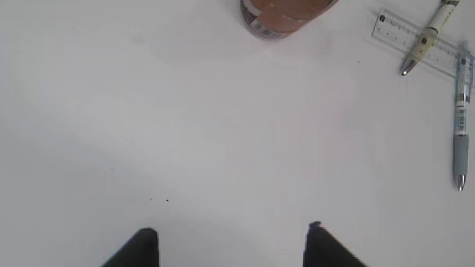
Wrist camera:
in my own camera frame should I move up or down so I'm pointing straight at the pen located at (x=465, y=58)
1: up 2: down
1
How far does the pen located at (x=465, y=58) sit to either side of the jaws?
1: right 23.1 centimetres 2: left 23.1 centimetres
1
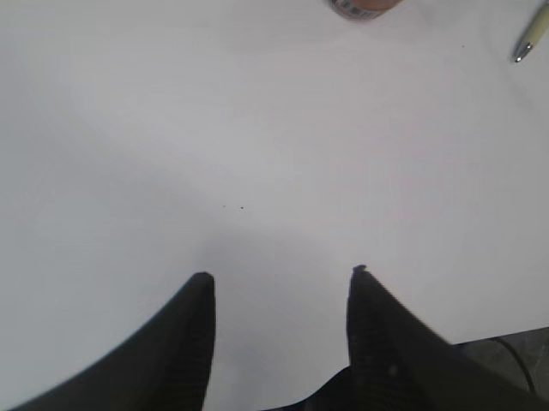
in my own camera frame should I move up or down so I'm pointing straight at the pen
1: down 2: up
2
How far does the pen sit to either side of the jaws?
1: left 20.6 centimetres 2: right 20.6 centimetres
2
